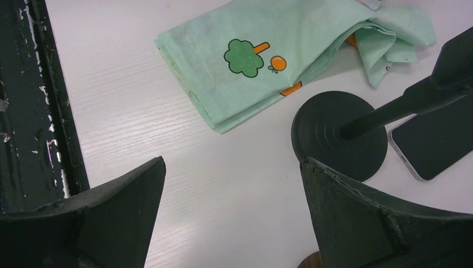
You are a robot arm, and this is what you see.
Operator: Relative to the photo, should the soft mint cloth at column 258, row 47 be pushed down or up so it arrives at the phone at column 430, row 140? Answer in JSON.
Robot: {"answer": "down"}
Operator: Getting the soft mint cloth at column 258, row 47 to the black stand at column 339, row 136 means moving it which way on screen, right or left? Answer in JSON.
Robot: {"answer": "right"}
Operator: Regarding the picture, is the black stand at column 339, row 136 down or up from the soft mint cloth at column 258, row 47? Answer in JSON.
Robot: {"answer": "down"}
